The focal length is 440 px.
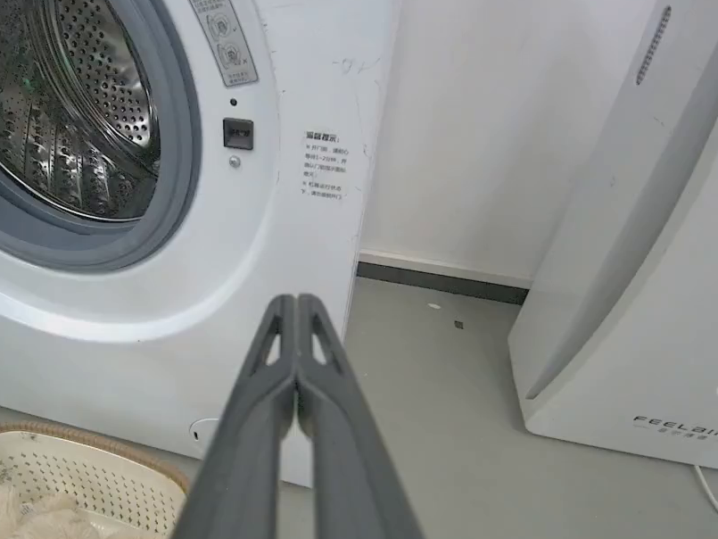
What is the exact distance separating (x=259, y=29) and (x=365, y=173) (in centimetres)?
11.4

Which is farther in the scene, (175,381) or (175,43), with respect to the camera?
(175,381)

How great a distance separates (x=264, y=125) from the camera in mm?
311

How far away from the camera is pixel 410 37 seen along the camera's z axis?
722 mm

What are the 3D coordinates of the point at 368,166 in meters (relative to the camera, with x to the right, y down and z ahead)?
(0.006, -0.071, 0.307)

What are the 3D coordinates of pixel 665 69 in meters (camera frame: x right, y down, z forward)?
(0.313, -0.206, 0.499)

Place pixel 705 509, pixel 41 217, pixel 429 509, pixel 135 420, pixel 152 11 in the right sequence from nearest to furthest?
pixel 152 11 → pixel 41 217 → pixel 135 420 → pixel 429 509 → pixel 705 509

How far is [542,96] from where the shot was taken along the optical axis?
29.88 inches

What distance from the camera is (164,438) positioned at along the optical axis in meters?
0.547

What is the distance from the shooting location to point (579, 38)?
2.332 ft

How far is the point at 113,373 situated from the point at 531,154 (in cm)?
74.1

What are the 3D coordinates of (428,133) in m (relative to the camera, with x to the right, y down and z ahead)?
(0.119, -0.240, 0.806)

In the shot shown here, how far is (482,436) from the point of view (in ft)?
2.326

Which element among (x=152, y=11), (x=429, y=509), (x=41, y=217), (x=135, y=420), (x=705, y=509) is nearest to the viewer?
(x=152, y=11)

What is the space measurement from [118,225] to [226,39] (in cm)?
28.0

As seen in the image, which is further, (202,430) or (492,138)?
(492,138)

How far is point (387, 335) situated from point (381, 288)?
138mm

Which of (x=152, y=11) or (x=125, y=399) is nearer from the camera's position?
(x=152, y=11)

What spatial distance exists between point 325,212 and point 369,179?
0.039 m

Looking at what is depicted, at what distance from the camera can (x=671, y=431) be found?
66.0 cm

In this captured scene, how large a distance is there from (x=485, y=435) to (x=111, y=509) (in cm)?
54.7

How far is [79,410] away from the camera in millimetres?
538

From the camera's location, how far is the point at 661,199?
50.7 centimetres
